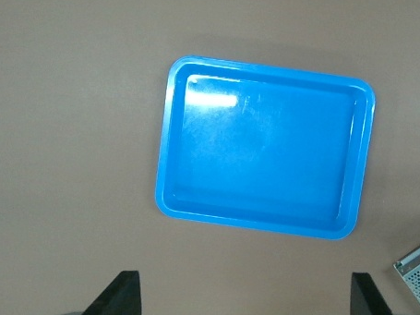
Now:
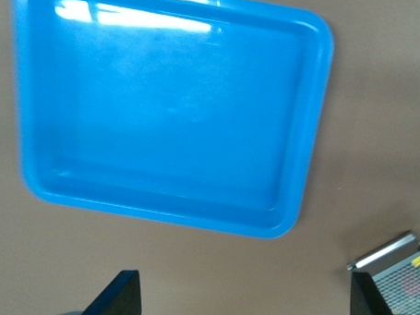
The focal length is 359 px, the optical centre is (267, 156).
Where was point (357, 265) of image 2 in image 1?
[402, 263]
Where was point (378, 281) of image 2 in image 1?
[417, 272]
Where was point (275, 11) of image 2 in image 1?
[337, 80]
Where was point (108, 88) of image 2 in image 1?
[219, 134]
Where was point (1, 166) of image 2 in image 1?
[133, 195]
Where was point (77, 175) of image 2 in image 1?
[189, 199]
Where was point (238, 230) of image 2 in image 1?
[313, 234]
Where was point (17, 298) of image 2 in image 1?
hidden
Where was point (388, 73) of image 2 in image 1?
[410, 118]
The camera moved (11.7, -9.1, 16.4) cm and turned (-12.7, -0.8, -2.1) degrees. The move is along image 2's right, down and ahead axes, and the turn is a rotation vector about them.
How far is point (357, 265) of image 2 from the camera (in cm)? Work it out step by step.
In image 1: (402, 263)
Lens distortion: small
Corrected for the turn = (402, 263) rotated by (12.7, 0.8, 2.1) degrees = (400, 186)
Shift in y = 186 − 265 = -79 px
Pixels from centre = 186 − 156 = 30 px
Depth = (focal length × move down − pixels from centre × move ahead) / shift = (359 × (-9.1) − 30 × 16.4) / (-79) = (-3266.9 − 492) / (-79) = -3758.9 / (-79) = 47.6 cm
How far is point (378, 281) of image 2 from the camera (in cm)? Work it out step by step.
In image 1: (417, 272)
Lens distortion: small
Corrected for the turn = (417, 272) rotated by (12.7, 0.8, 2.1) degrees = (413, 194)
Shift in y = 194 − 281 = -87 px
Pixels from centre = 194 − 156 = 38 px
Depth = (focal length × move down − pixels from centre × move ahead) / shift = (359 × (-9.1) − 38 × 16.4) / (-87) = (-3266.9 − 623.2) / (-87) = -3890.1 / (-87) = 44.7 cm
